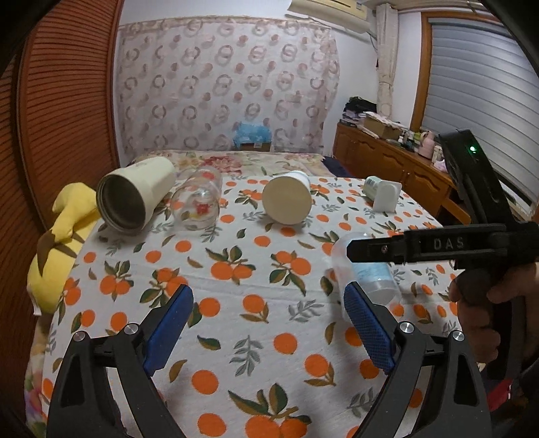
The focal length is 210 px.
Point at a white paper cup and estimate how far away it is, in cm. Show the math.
Position in the image: (287, 201)
Edges: (283, 174), (290, 224)
Apparent size = sqrt((290 - 283)^2 + (224 - 174)^2) = 50 px
Actual size: about 7.2 cm
Distance = focal length * actual size / apparent size = 210 * 7.2 / 50 = 30.2 cm
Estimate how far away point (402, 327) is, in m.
0.066
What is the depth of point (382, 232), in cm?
31.1
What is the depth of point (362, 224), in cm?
32.3
